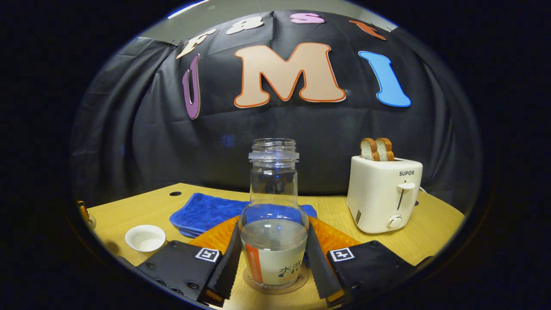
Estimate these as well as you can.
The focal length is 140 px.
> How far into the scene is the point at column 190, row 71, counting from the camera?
~16.0 in
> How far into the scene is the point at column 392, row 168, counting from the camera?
~6.5 in
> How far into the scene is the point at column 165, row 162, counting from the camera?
~23.2 in
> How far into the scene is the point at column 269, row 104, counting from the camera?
~15.8 in
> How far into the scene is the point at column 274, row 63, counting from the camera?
~14.2 in
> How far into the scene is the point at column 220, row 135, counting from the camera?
~18.6 in
